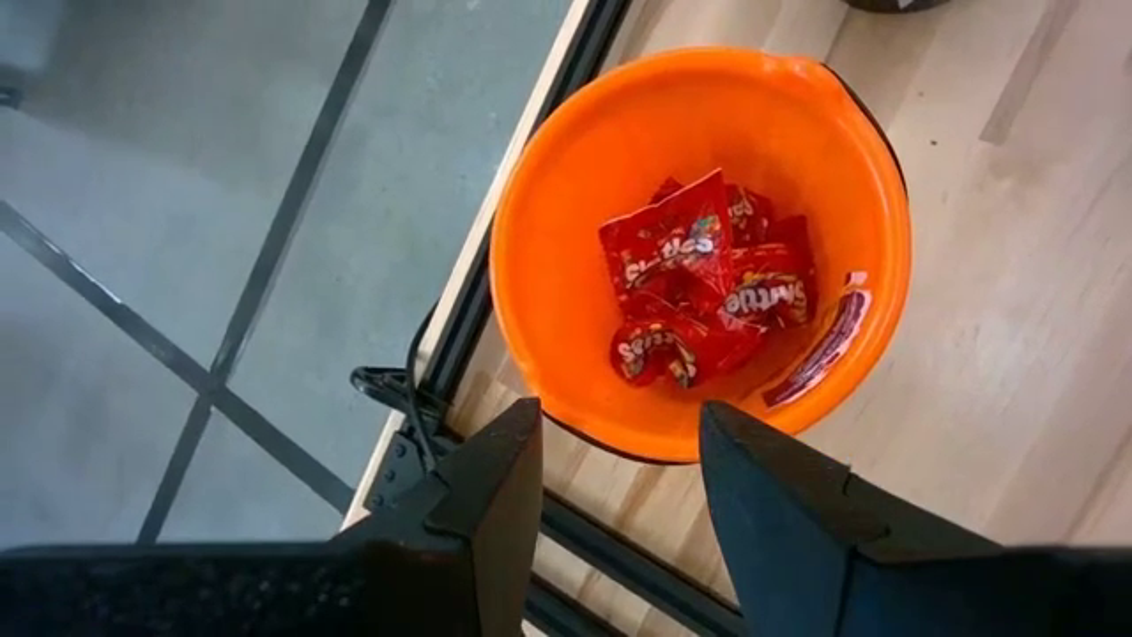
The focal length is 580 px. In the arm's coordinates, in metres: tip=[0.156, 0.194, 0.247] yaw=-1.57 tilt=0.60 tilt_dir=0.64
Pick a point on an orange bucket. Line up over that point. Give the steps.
Orange bucket: at (752, 114)
Going straight down, the gripper lands at: (749, 402)
Gap right in the image ≈ 0.016 m
Gap up in the image ≈ 0.127 m
Image right, in the arm's axes = (cos(yaw), sin(yaw)) = (cos(-1.57), sin(-1.57)) = (0.001, -1.000)
Image up, in the arm's axes = (-sin(yaw), cos(yaw)) = (1.000, 0.001)
Move = gap right × image right + gap up × image up = 0.016 × (0.001, -1.000) + 0.127 × (1.000, 0.001) = (0.127, -0.016) m
New position = tip + move = (0.156, 0.194) + (0.127, -0.016) = (0.283, 0.178) m
Distance to move = √(0.127² + (-0.016)²) = 0.128 m
Lined up before moving (within 0.02 m)? 0.128 ≥ 0.02, so no
